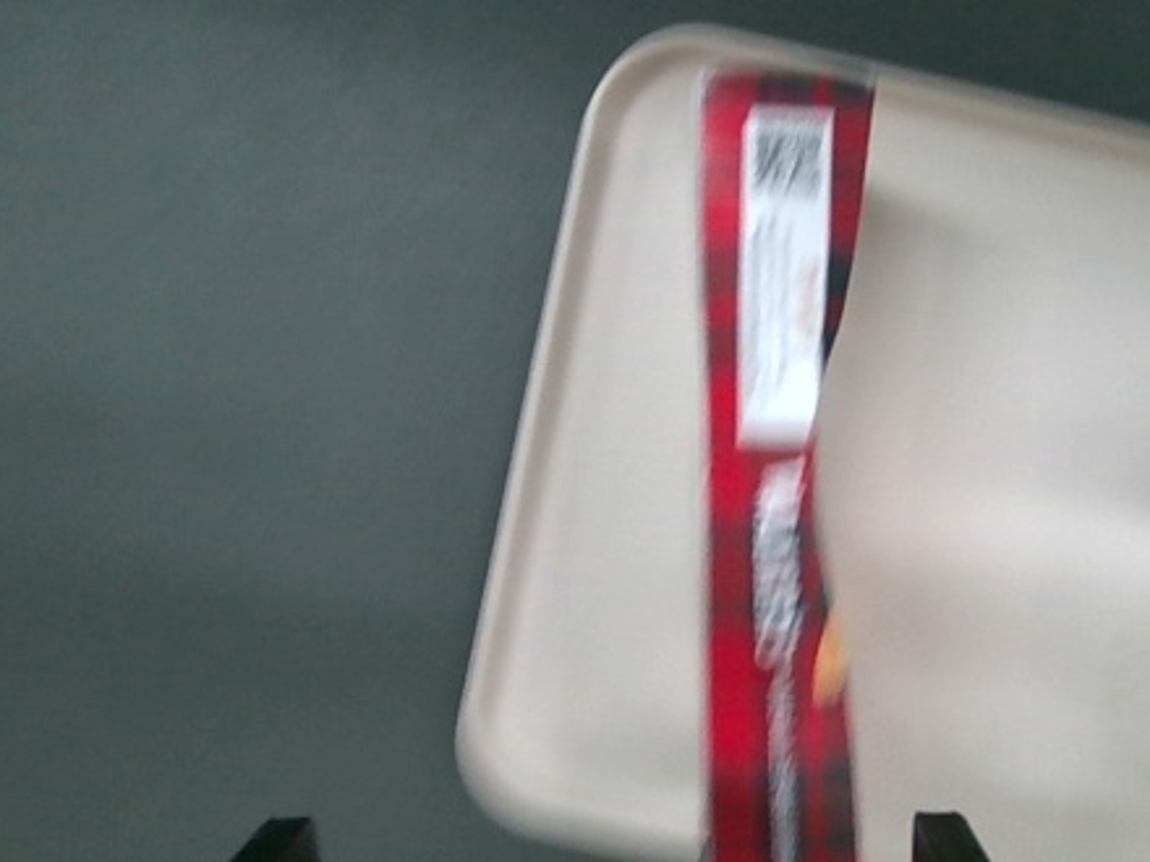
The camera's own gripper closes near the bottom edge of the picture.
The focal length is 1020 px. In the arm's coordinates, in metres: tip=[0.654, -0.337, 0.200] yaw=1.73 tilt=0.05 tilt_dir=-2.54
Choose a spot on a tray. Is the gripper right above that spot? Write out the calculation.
Tray: at (628, 562)
Spot straight below the gripper: (657, 583)
Error right in the image ≈ -0.009 m
Error up in the image ≈ 0.008 m
Image right, in the arm's axes = (cos(yaw), sin(yaw)) = (cos(1.73), sin(1.73)) = (-0.159, 0.987)
Image up, in the arm's axes = (-sin(yaw), cos(yaw)) = (-0.987, -0.159)
Move = error right * image right + error up * image up = -0.009 * (-0.159, 0.987) + 0.008 * (-0.987, -0.159) = (-0.006, -0.010) m
Target = tip + move = (0.654, -0.337) + (-0.006, -0.010) = (0.648, -0.347) m
Length of the move = sqrt((-0.006)^2 + (-0.010)^2) = 0.012 m
Lined up (within 0.02 m)? 0.012 < 0.02, so yes
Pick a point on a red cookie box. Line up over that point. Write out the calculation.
Red cookie box: at (774, 513)
Spot straight below the gripper: (657, 583)
Error right in the image ≈ 0.036 m
Error up in the image ≈ 0.034 m
Image right, in the arm's axes = (cos(yaw), sin(yaw)) = (cos(1.73), sin(1.73)) = (-0.159, 0.987)
Image up, in the arm's axes = (-sin(yaw), cos(yaw)) = (-0.987, -0.159)
Move = error right * image right + error up * image up = 0.036 * (-0.159, 0.987) + 0.034 * (-0.987, -0.159) = (-0.039, 0.030) m
Target = tip + move = (0.654, -0.337) + (-0.039, 0.030) = (0.615, -0.307) m
Length of the move = sqrt((-0.039)^2 + 0.030^2) = 0.049 m
Lined up already (within 0.02 m)? 0.049 >= 0.02, so no
